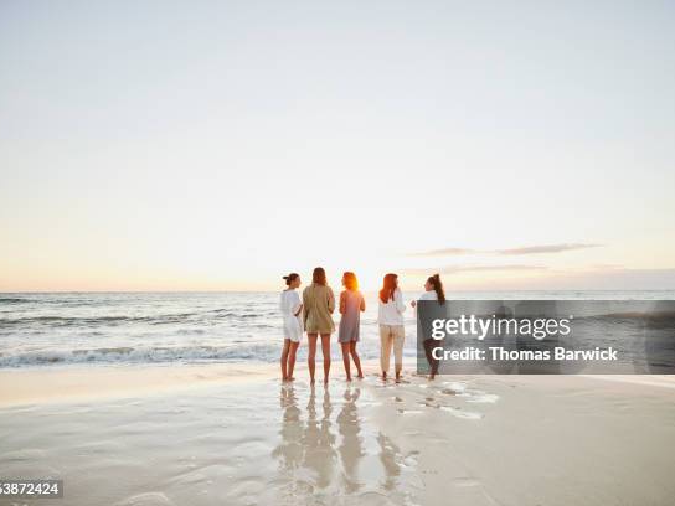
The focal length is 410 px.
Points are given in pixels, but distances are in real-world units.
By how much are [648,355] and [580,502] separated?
15955 mm

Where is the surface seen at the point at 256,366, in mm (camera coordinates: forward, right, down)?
(13079, -2539, 3579)

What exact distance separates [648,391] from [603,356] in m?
10.4

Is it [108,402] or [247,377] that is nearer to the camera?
[108,402]

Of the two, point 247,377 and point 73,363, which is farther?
point 73,363

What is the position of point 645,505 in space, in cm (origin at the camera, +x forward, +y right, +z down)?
(381, 290, 238)

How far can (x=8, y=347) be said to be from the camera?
17920mm

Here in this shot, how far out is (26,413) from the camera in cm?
705

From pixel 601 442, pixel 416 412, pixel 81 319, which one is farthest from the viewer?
pixel 81 319

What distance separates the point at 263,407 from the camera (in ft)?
24.0

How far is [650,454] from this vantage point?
4986 millimetres

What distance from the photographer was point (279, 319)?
104 ft

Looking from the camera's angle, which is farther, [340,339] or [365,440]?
[340,339]

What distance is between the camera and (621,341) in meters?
20.5

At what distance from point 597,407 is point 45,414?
30.9 feet

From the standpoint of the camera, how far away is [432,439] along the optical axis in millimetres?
5468

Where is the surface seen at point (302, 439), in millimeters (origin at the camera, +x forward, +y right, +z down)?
(5508, -464, 2483)

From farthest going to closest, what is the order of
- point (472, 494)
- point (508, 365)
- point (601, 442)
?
point (508, 365)
point (601, 442)
point (472, 494)

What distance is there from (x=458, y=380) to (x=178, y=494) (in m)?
7.31

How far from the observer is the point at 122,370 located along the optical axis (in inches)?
493

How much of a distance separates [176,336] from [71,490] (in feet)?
64.8

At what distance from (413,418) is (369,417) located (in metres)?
0.70

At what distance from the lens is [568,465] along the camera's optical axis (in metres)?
4.62
